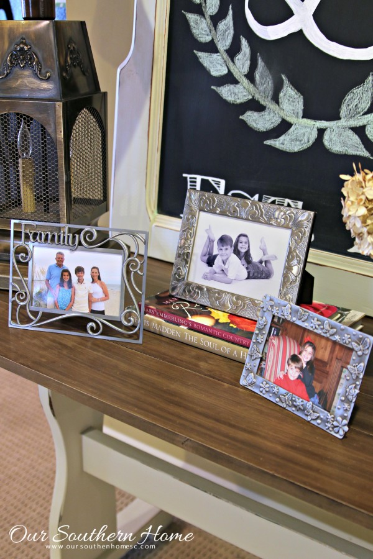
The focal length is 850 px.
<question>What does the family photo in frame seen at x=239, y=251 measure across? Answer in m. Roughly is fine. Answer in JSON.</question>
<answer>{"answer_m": 0.2}</answer>
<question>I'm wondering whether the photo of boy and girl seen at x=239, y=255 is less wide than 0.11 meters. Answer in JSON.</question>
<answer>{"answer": false}</answer>
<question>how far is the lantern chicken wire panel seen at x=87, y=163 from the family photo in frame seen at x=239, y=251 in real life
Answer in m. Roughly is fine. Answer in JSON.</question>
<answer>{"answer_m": 0.3}</answer>
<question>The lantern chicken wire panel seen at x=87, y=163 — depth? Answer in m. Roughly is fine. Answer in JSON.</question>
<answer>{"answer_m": 1.5}</answer>
